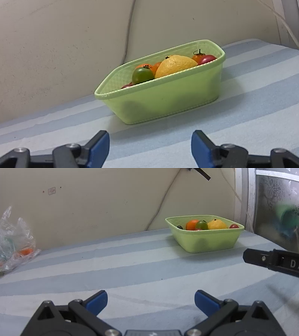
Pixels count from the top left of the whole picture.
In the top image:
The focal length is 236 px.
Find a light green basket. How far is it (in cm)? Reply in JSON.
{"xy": [174, 101], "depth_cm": 28.5}
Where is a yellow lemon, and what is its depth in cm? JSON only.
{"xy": [175, 66], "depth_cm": 29.0}
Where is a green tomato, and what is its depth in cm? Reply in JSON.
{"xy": [143, 75], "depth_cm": 31.2}
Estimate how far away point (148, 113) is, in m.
0.29
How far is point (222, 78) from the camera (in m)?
0.35
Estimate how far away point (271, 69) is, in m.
0.31
